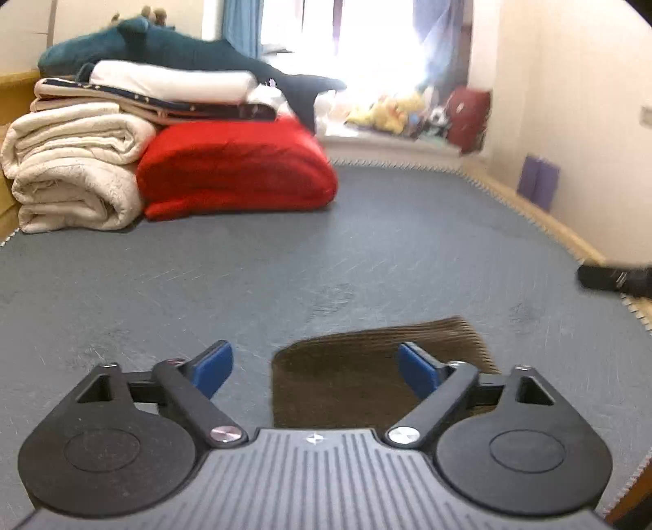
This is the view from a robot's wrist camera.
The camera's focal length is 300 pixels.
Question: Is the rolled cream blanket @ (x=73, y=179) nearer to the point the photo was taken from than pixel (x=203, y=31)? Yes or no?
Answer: yes

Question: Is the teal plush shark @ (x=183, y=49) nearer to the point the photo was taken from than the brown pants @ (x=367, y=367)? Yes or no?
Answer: no

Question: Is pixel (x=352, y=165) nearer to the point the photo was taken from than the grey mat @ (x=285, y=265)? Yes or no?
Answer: no

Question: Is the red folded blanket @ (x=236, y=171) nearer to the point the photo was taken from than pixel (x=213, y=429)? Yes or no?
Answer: no

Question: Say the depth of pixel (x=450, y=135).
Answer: 146.0 cm

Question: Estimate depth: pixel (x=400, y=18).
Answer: 152.0 cm

